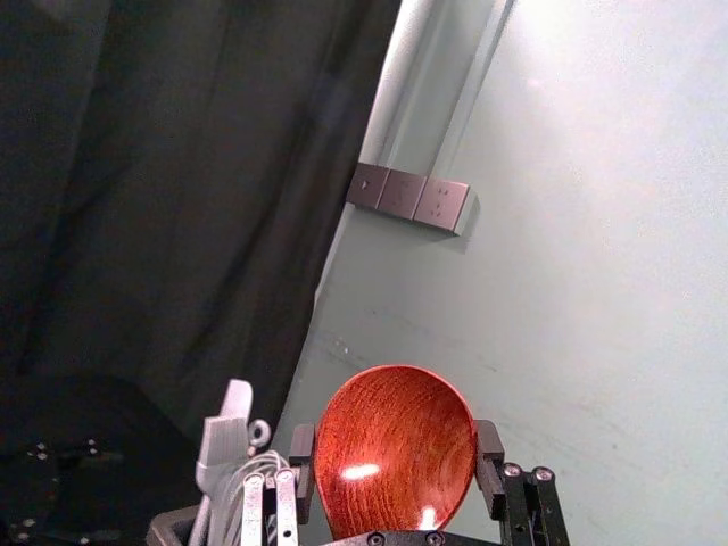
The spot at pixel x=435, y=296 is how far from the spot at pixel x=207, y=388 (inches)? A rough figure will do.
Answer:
Roughly 20 inches.
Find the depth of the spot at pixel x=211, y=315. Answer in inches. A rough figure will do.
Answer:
Close to 35 inches.
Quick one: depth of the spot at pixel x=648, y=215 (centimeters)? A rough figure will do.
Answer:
64 centimeters from the camera.
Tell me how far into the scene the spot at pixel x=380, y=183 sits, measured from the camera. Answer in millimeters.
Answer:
Somewhere near 877 millimeters.
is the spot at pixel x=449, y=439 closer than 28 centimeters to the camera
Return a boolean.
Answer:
true
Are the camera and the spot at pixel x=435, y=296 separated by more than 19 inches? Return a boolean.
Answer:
true
